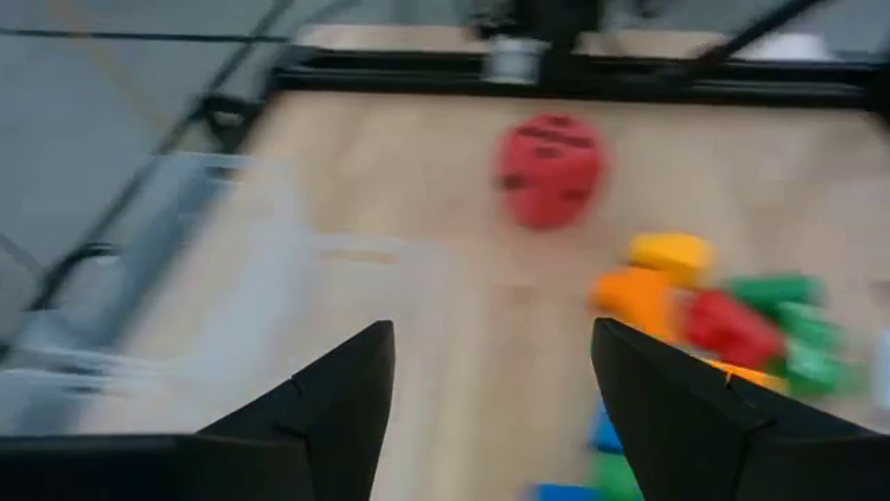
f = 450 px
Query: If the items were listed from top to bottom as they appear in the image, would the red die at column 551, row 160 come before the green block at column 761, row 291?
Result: Yes
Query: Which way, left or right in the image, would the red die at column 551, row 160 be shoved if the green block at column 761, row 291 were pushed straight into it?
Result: Left
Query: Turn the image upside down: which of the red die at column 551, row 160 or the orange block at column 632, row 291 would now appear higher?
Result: The orange block
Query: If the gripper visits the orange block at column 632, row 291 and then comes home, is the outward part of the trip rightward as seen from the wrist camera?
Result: Yes
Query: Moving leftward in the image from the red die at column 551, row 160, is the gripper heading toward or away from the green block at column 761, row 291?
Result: Away from
